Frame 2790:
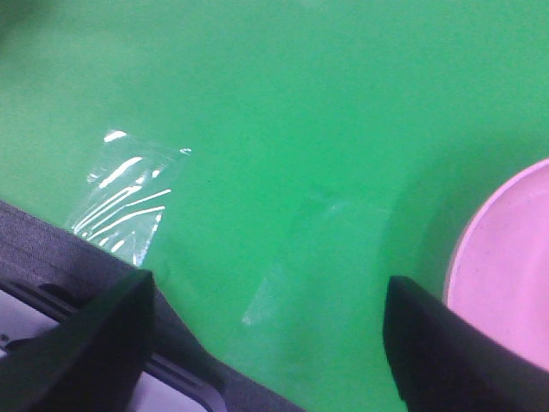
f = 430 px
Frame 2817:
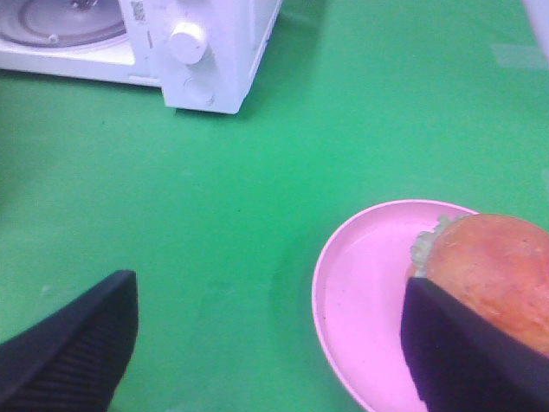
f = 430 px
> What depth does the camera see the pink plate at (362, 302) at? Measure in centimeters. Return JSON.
{"result_cm": 37.2}
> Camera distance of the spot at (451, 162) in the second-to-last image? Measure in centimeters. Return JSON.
{"result_cm": 29.8}
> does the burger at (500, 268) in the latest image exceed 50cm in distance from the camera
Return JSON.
{"result": false}
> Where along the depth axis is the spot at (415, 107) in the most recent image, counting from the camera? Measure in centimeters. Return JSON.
{"result_cm": 54.0}
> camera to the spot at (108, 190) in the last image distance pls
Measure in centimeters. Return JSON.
{"result_cm": 45.9}
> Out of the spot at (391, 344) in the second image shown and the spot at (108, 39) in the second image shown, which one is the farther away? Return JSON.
{"result": "spot at (108, 39) in the second image shown"}
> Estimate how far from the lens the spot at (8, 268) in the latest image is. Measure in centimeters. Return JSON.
{"result_cm": 40.8}
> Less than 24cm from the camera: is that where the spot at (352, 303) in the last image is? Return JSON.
{"result": false}
